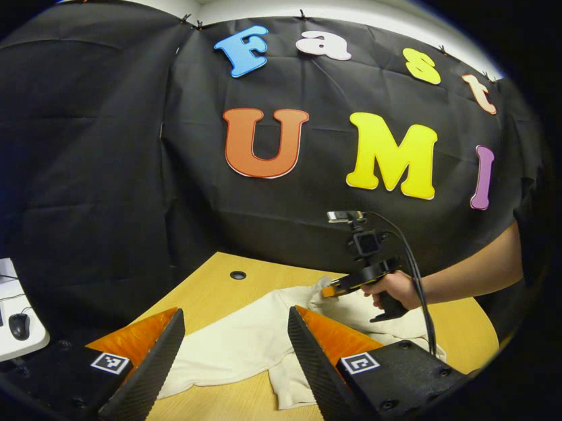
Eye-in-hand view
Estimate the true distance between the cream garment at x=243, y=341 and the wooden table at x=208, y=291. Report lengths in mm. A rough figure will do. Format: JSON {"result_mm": 218}
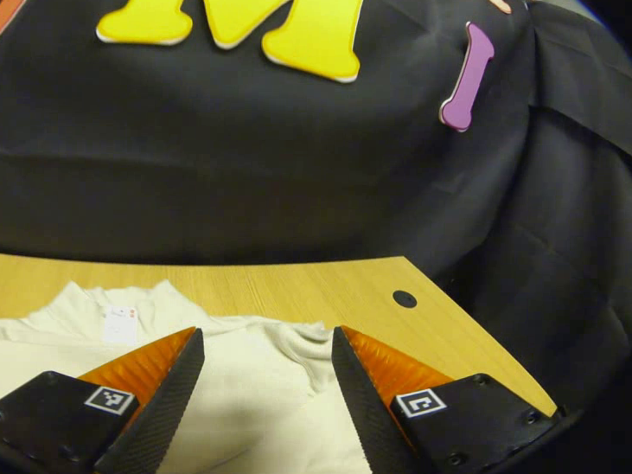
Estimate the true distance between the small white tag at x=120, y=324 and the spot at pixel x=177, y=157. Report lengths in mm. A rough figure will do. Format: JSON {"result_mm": 240}
